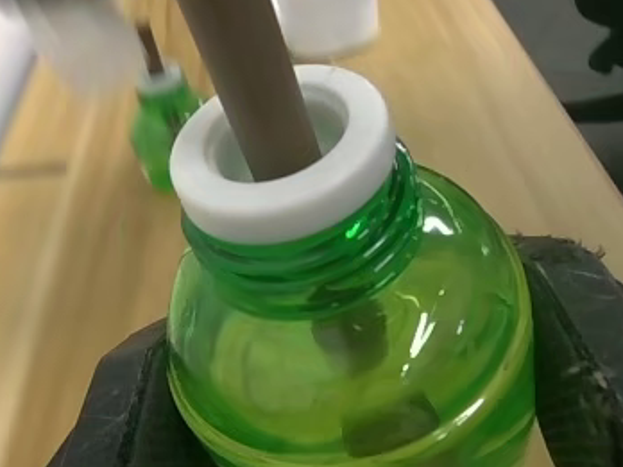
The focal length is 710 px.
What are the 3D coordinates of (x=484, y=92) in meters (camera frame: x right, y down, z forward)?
(0.091, -0.074, 0.373)

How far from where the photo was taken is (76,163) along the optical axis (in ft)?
1.149

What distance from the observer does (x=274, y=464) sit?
0.244 feet

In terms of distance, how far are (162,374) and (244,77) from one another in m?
0.036

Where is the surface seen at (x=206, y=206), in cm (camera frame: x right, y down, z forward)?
(-1.0, -0.3, 6.7)

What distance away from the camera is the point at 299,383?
0.242ft

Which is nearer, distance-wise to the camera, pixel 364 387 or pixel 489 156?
pixel 364 387

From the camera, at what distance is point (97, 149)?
360mm

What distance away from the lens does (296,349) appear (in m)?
0.073

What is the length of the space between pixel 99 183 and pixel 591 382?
0.984ft

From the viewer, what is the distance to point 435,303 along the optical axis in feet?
0.247

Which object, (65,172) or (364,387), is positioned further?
(65,172)

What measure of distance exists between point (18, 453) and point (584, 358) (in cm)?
20.5

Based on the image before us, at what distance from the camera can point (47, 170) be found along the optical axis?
348 millimetres

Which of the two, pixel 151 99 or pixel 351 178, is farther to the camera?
pixel 151 99

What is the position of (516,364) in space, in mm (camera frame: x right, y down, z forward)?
(23, 14, 78)

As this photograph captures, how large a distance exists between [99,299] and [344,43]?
8.02 inches

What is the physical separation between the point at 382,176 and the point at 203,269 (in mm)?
23

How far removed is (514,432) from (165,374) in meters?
0.041

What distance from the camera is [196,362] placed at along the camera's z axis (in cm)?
7.8

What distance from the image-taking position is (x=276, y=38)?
0.218 feet
